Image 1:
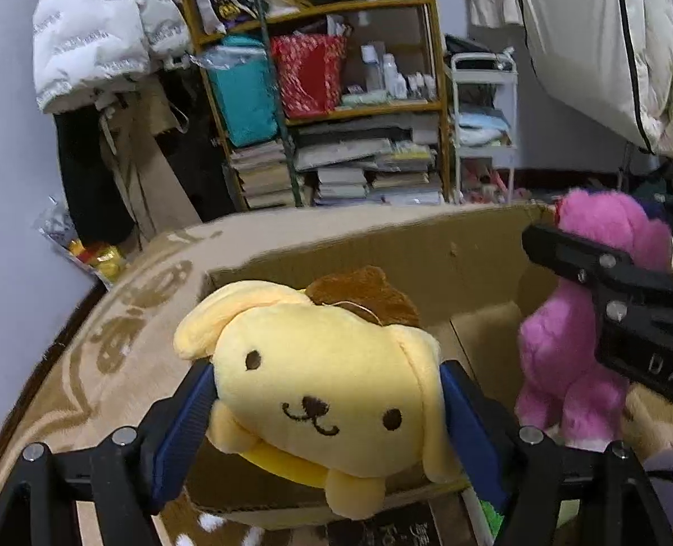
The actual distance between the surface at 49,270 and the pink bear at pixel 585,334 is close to 1.30 m.
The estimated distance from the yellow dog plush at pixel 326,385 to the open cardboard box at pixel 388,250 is 0.14 m.
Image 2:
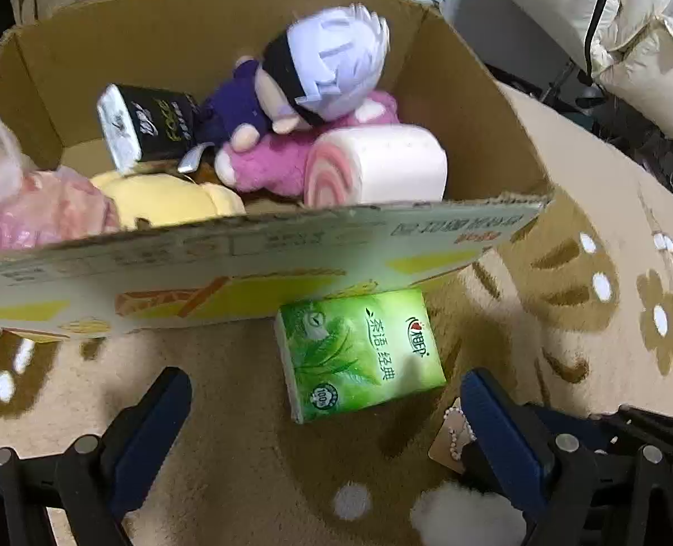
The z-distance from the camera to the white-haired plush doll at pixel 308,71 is 0.13 m.
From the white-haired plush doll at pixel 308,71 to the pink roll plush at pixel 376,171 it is 0.05 m.
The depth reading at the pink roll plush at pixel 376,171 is 0.13 m.
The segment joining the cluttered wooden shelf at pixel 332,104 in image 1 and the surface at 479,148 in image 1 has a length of 0.45 m.
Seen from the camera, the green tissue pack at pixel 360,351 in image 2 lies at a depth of 0.15 m.
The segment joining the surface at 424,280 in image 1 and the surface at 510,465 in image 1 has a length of 0.19 m.
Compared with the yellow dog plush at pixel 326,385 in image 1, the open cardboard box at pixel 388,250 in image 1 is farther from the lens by 0.13 m.
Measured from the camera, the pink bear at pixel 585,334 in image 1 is 0.11 m away.
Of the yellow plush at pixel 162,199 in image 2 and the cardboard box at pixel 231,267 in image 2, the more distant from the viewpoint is the yellow plush.
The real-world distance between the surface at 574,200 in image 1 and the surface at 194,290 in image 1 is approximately 0.39 m.
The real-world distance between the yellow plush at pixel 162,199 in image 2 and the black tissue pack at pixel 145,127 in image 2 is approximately 0.04 m.
